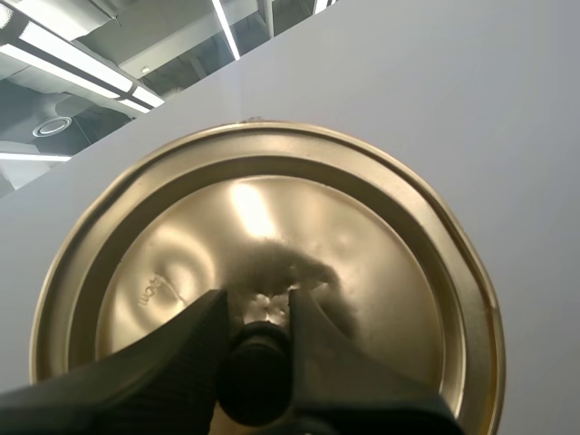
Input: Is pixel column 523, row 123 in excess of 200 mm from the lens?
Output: Yes.
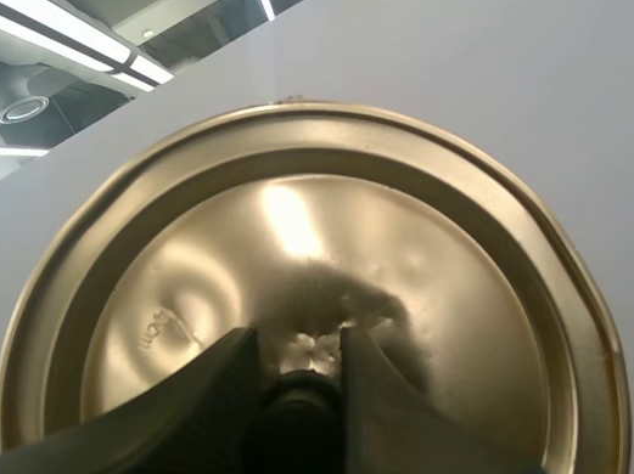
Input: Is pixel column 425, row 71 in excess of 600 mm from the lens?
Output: No.
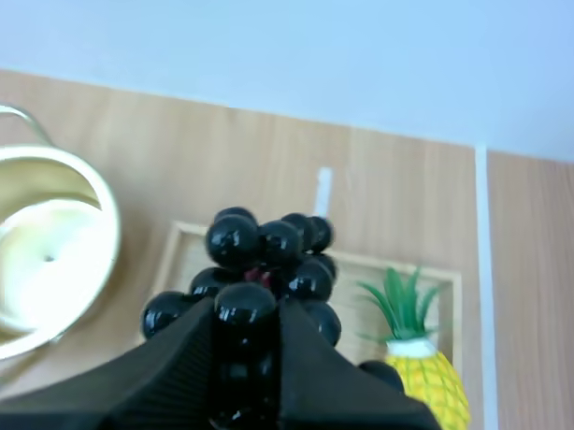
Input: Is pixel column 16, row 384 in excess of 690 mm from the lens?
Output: No.
